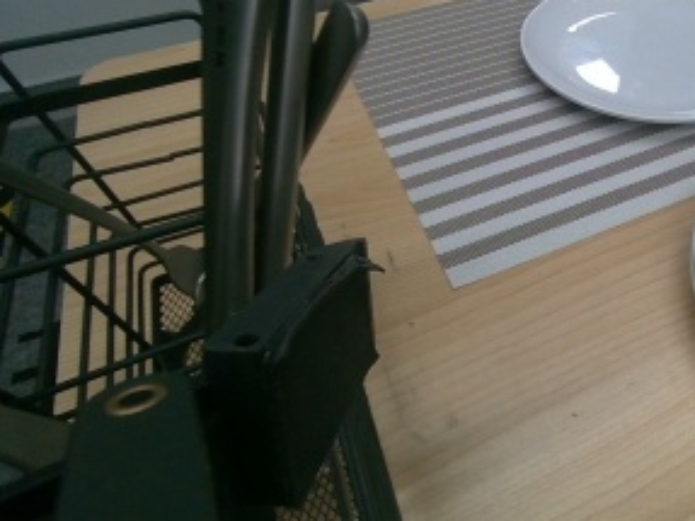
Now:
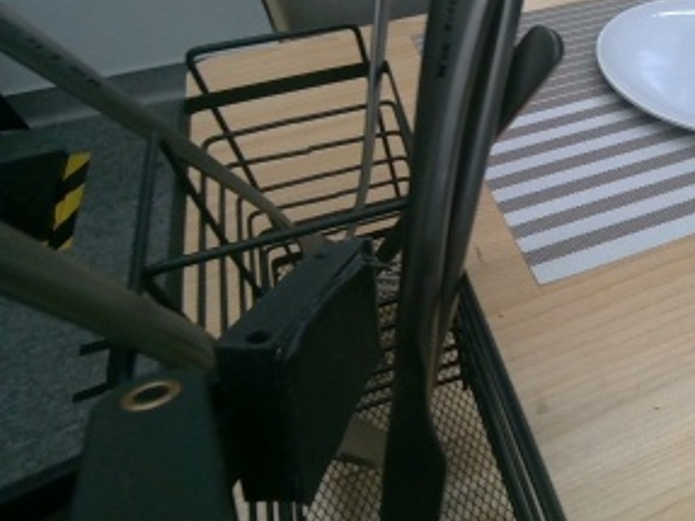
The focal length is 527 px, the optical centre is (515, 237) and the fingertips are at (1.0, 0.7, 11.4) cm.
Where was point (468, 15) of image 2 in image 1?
out of view
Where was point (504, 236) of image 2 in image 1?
[419, 238]
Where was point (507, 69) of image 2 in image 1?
[307, 52]
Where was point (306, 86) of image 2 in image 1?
[147, 85]
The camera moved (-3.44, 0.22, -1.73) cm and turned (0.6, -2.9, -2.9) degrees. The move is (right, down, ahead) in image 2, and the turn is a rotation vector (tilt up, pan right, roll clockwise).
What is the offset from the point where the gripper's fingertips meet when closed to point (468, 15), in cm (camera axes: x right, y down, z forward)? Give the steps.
In image 1: out of view, so can't triangulate
Depth by eye ≈ 12.2 cm
Right of the camera = (x - centre x) * depth / focal length = (468 - 515) * 12.2 / 527 = -1.1 cm
Down from the camera = (y - centre y) * depth / focal length = (15 - 237) * 12.2 / 527 = -5.1 cm
Offset = (right, down, depth) - fingertips = (-1.1, -5.1, 12.2) - (1.0, 0.7, 11.4) = (-2.1, -5.8, 0.8) cm
Is that point where the fingertips would close? no
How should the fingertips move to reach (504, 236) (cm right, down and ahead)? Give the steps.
In image 1: (419, 238)
Lens distortion: small
Corrected for the turn = (419, 238) rotated by (-0.6, 2.9, 2.9) degrees = (446, 239)
Disparity in x = 446 - 504 = -58 px
Pixels from centre = 446 - 515 = -69 px
Depth = (focal length * move right - pixels from centre * move ahead) / disparity = (527 * (-3.44) - (-69) * (-1.73)) / (-58) = (-1812.88 - 119.37) / (-58) = -1932.25 / (-58) = 33.3 cm
Right of the camera = (x - centre x) * depth / focal length = (504 - 515) * 33.3 / 527 = -0.7 cm
Down from the camera = (y - centre y) * depth / focal length = (236 - 237) * 33.3 / 527 = -0.1 cm
Offset = (right, down, depth) - fingertips = (-0.7, -0.1, 33.3) - (1.0, 0.7, 11.4) = (-1.7, -0.8, 21.9) cm
Is that point where the fingertips would close? no
